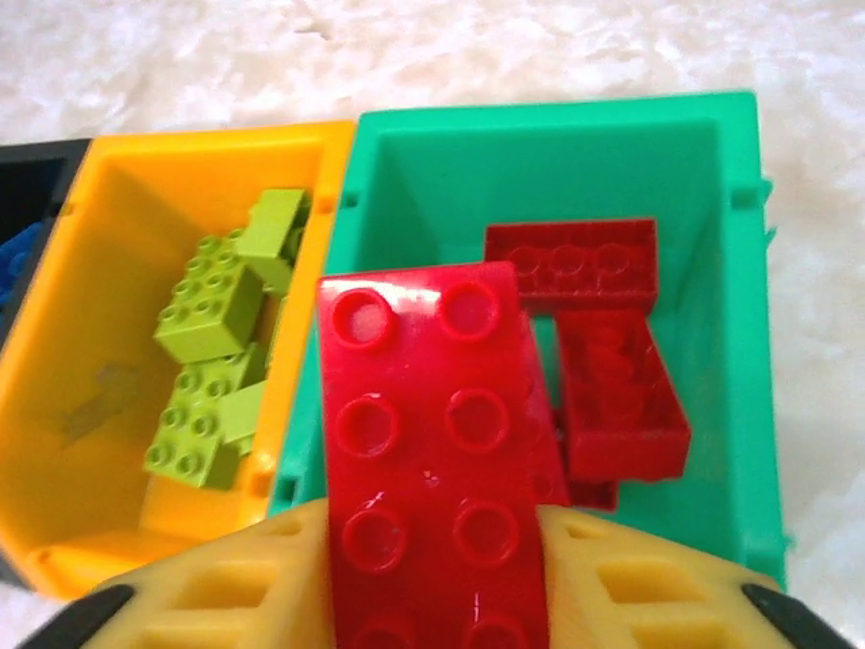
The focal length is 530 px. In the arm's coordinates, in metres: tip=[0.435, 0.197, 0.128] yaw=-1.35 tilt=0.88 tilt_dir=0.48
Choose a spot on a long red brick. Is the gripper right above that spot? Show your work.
Long red brick: at (435, 433)
Spot straight below the gripper: (436, 531)
Offset right in the image ≈ 0.006 m
Offset up in the image ≈ 0.013 m
Image right, in the arm's axes = (cos(yaw), sin(yaw)) = (cos(-1.35), sin(-1.35)) = (0.219, -0.976)
Image up, in the arm's axes = (-sin(yaw), cos(yaw)) = (0.976, 0.219)
Move = offset right × image right + offset up × image up = 0.006 × (0.219, -0.976) + 0.013 × (0.976, 0.219) = (0.014, -0.003) m
Target = tip + move = (0.435, 0.197) + (0.014, -0.003) = (0.449, 0.194) m
Length of the move = √(0.014² + (-0.003)²) = 0.014 m
Lined up (within 0.02 m)? 0.014 < 0.02, so yes
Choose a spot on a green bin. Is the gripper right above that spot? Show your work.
Green bin: at (541, 162)
Spot straight below the gripper: (436, 531)
Offset right in the image ≈ 0.022 m
Offset up in the image ≈ 0.110 m
Image right, in the arm's axes = (cos(yaw), sin(yaw)) = (cos(-1.35), sin(-1.35)) = (0.219, -0.976)
Image up, in the arm's axes = (-sin(yaw), cos(yaw)) = (0.976, 0.219)
Move = offset right × image right + offset up × image up = 0.022 × (0.219, -0.976) + 0.110 × (0.976, 0.219) = (0.112, 0.003) m
Target = tip + move = (0.435, 0.197) + (0.112, 0.003) = (0.547, 0.200) m
Length of the move = √(0.112² + 0.003²) = 0.112 m
Lined up (within 0.02 m)? 0.112 ≥ 0.02, so no
